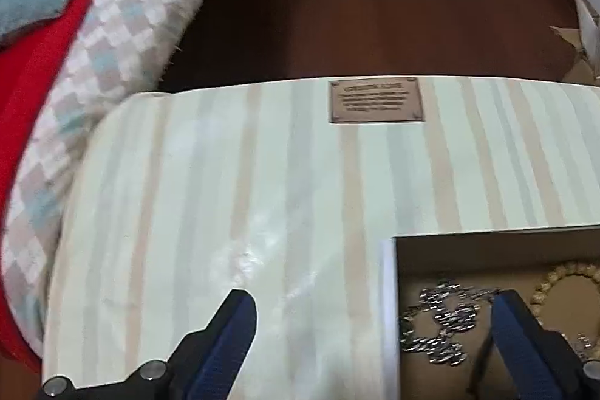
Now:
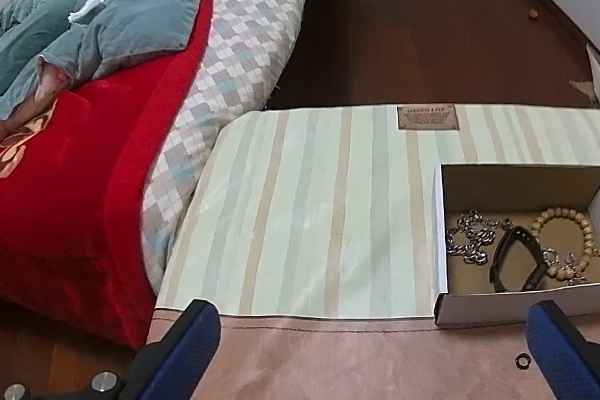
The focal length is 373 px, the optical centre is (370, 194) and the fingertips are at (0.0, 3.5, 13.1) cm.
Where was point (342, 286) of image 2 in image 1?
out of view
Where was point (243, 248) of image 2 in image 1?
[118, 324]
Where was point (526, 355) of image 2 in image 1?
out of view
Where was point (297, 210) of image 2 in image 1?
[181, 263]
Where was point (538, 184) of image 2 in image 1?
[545, 245]
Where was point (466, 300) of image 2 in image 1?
out of view
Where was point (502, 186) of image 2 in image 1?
[495, 248]
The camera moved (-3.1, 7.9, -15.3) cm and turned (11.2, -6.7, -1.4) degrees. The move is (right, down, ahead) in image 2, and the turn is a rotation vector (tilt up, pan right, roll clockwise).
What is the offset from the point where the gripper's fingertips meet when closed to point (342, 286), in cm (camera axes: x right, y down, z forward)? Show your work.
Match in image 1: out of view, so can't triangulate
Depth by eye ≈ 33.0 cm
Right of the camera ≈ -2.6 cm
Down from the camera ≈ 8.3 cm
From the fingertips = (right, down, depth) - fingertips = (-2.6, 8.3, 33.0) - (0.0, 3.5, 13.1) = (-2.6, 4.8, 19.9) cm
Is that point where the fingertips would close? no
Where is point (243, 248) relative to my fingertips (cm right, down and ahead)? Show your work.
Match in image 1: (118, 324)
Lens distortion: too large to triangulate
Depth by eye ≈ 36.1 cm
Right of the camera ≈ -12.9 cm
Down from the camera ≈ 5.5 cm
From the fingertips = (right, down, depth) - fingertips = (-12.9, 5.5, 36.1) - (0.0, 3.5, 13.1) = (-12.9, 2.0, 23.0) cm
Is that point where the fingertips would close? no
